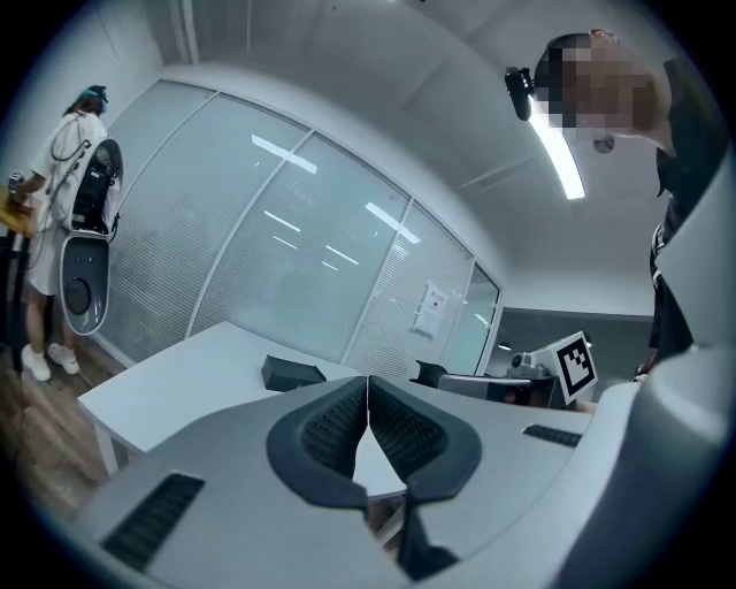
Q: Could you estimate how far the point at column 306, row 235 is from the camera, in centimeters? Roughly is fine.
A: Around 121 cm.
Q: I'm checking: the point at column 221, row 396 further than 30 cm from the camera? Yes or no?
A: Yes.
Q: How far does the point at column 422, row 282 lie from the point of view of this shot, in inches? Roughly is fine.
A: Approximately 67 in.
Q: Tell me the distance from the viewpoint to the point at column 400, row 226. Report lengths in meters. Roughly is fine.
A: Its depth is about 1.57 m.
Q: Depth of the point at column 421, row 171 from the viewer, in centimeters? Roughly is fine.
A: Maybe 170 cm.
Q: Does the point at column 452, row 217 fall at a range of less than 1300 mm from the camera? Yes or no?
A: No.
